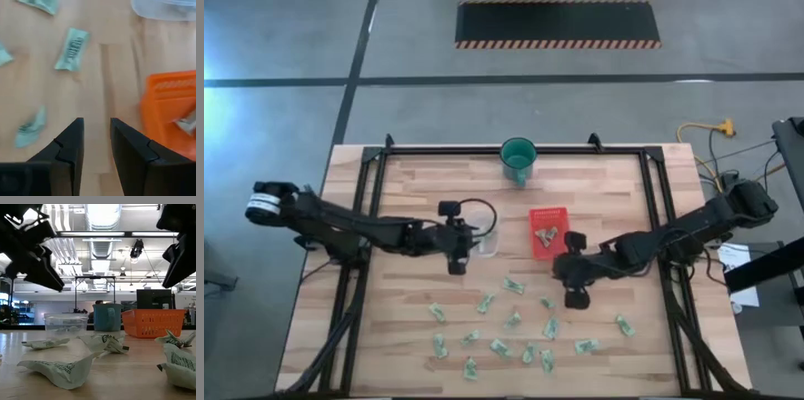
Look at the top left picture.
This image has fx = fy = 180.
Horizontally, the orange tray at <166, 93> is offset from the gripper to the right.
